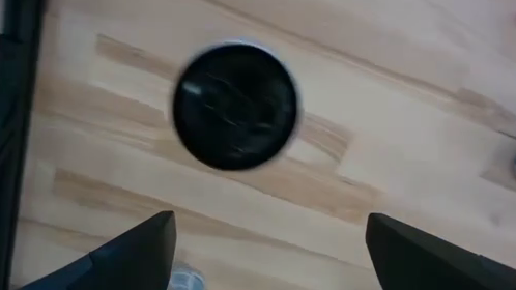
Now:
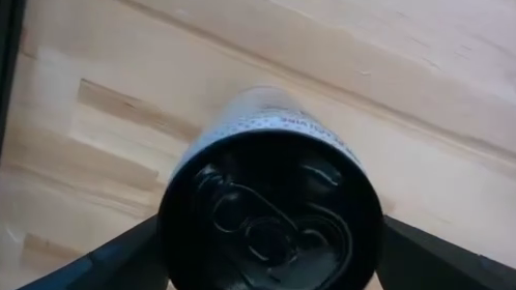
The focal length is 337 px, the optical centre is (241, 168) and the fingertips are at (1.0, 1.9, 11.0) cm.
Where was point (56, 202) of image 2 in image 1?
[80, 139]
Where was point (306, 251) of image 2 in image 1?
[260, 123]
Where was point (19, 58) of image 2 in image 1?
[46, 18]
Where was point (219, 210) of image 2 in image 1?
[206, 95]
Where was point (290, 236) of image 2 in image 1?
[251, 112]
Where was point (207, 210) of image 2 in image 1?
[199, 94]
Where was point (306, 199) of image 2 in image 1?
[262, 93]
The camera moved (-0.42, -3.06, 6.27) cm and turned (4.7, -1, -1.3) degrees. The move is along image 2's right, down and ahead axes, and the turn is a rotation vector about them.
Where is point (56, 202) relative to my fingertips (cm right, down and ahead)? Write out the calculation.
In image 1: (80, 139)
Lens distortion: small
Corrected for the turn = (80, 139) rotated by (-4.7, 1, 1.3) degrees = (88, 163)
Disparity in y = 163 - 202 = -39 px
Pixels from centre = 163 - 168 = -5 px
Depth = (focal length × move down - pixels from centre × move ahead) / disparity = (337 × (-3.06) - (-5) × 6.27) / (-39) = (-1031.22 - (-31.35)) / (-39) = -999.87 / (-39) = 25.6 cm
Right of the camera = (x - centre x) × depth / focal length = (56 - 241) × 25.6 / 337 = -14.1 cm
Down from the camera = (y - centre y) × depth / focal length = (202 - 168) × 25.6 / 337 = 2.6 cm
Offset = (right, down, depth) - fingertips = (-14.1, 2.6, 25.6) - (1.0, 1.9, 11.0) = (-15.1, 0.7, 14.6) cm
Between the fingers? no
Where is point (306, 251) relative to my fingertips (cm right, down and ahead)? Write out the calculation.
In image 1: (260, 123)
Lens distortion: small
Corrected for the turn = (260, 123) rotated by (-4.7, 1, 1.3) degrees = (266, 151)
Disparity in y = 151 - 251 = -100 px
Pixels from centre = 151 - 168 = -17 px
Depth = (focal length × move down - pixels from centre × move ahead) / disparity = (337 × (-3.06) - (-17) × 6.27) / (-100) = (-1031.22 - (-106.59)) / (-100) = -924.63 / (-100) = 9.2 cm
Right of the camera = (x - centre x) × depth / focal length = (306 - 241) × 9.2 / 337 = 1.8 cm
Down from the camera = (y - centre y) × depth / focal length = (251 - 168) × 9.2 / 337 = 2.3 cm
Offset = (right, down, depth) - fingertips = (1.8, 2.3, 9.2) - (1.0, 1.9, 11.0) = (0.8, 0.4, -1.8) cm
Between the fingers? yes
